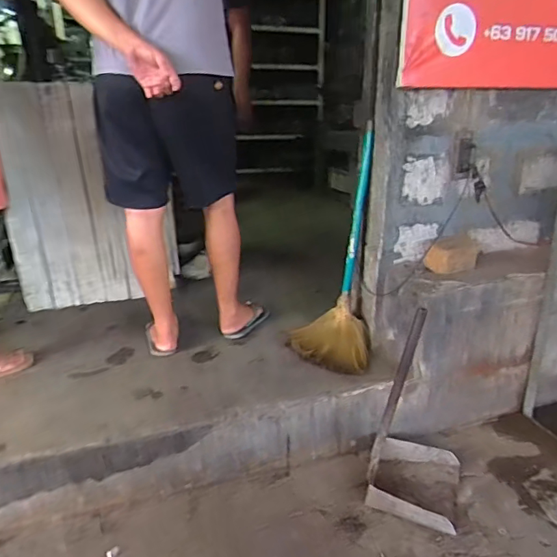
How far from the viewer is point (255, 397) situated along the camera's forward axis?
1.40 meters

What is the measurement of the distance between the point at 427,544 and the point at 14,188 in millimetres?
1846

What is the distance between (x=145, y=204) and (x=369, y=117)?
29.63 inches

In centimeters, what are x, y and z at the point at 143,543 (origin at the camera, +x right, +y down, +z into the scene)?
(-34.4, 67.5, 123.6)

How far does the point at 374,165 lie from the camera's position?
1549 millimetres

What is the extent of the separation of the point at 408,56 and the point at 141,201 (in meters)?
0.89

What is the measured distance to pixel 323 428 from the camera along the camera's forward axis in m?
1.47

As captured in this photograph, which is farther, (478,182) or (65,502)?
(478,182)

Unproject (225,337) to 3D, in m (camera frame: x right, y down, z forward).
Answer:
(-0.195, 0.218, 1.779)

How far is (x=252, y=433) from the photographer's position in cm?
140.6

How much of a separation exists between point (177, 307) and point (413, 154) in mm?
1293

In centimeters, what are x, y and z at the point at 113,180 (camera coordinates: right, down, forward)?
(-49.2, -29.3, 145.8)

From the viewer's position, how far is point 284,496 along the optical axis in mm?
1355

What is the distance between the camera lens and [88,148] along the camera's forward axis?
1924 millimetres

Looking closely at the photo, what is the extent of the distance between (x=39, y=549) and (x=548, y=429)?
5.121ft

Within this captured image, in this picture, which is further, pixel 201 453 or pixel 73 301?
pixel 73 301

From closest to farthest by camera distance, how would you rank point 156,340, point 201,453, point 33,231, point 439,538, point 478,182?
point 439,538 < point 201,453 < point 478,182 < point 156,340 < point 33,231

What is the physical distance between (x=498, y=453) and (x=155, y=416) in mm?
1105

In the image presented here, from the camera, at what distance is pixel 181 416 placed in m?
1.33

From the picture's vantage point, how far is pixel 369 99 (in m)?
1.52

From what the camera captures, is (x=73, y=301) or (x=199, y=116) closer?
(x=199, y=116)

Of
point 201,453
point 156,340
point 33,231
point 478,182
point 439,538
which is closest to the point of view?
point 439,538

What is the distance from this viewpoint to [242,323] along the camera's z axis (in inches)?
72.30
